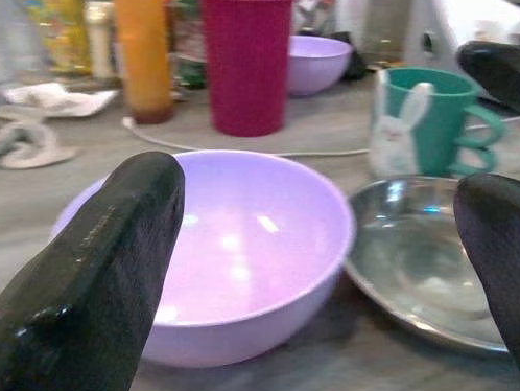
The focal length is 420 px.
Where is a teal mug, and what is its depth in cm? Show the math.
Location: (423, 106)
Edges: (372, 122), (502, 122)
Apparent size = 502 - 372 = 130 px
True size: about 9.7 cm
Depth = focal length * true size / apparent size = 420 * 9.7 / 130 = 31.3 cm
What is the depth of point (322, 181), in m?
0.251
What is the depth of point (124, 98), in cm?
53.7
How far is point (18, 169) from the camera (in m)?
0.377
